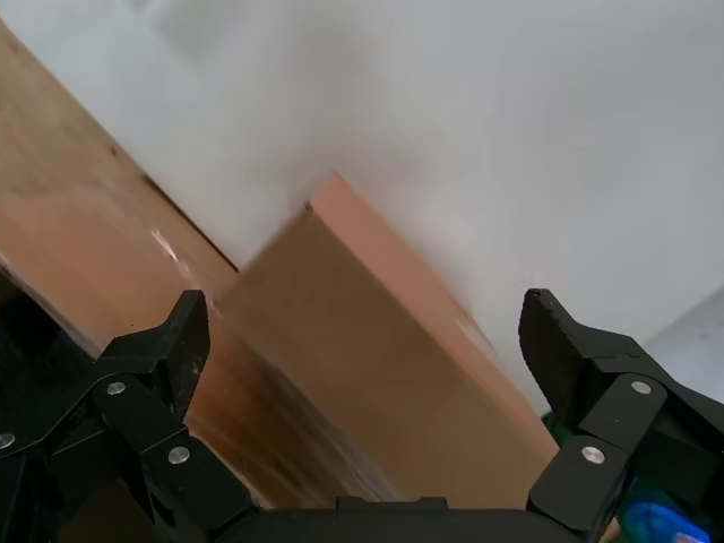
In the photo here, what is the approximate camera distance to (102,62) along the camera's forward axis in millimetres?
321

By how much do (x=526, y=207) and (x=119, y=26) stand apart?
322 millimetres

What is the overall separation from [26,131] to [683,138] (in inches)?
18.99

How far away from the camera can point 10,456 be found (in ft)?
0.271

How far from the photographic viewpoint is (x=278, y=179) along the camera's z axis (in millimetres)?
364

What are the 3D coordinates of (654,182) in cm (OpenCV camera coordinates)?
(22.8, -7.0, 40.2)

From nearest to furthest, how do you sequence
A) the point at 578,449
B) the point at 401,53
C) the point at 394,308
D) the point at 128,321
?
the point at 578,449, the point at 394,308, the point at 128,321, the point at 401,53

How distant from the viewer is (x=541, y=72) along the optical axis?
0.361 m

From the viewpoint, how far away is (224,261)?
375mm

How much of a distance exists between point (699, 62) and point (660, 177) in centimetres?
8.2

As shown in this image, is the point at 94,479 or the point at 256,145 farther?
the point at 256,145

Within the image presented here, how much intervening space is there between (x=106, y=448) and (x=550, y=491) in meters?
0.086

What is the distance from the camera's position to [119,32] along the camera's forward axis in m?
0.316

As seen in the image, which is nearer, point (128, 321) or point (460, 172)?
point (128, 321)

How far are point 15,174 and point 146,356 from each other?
308 mm

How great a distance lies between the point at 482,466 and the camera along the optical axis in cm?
19.9

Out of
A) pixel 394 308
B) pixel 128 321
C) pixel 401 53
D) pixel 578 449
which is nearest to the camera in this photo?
pixel 578 449

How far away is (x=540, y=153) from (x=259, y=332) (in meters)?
0.289

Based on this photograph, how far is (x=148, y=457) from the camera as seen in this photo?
82 mm

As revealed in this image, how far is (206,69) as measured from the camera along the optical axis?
0.332 m

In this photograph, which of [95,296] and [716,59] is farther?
[716,59]

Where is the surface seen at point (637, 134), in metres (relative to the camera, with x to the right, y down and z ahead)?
(0.207, -0.104, 0.387)

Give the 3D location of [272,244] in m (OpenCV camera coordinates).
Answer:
(-0.032, -0.009, 0.170)
